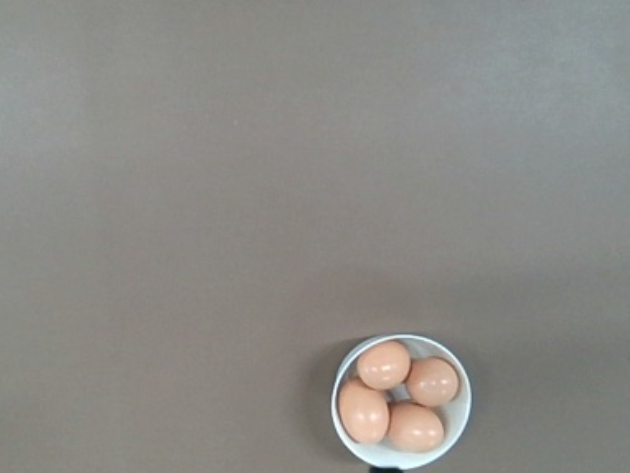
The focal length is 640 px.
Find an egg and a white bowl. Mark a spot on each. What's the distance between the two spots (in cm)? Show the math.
Egg: at (362, 406), depth ≈ 53.3 cm
White bowl: at (380, 455), depth ≈ 54.4 cm
Gap in the image plane ≈ 4.9 cm
Depth gap = 54.4 - 53.3 = 1.1 cm
Total distance = √(gap in the image plane² + depth gap²) = √(4.9² + 1.1²) = 5.0 cm
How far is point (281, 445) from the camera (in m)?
0.58
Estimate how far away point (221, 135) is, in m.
0.55
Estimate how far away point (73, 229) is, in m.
0.55
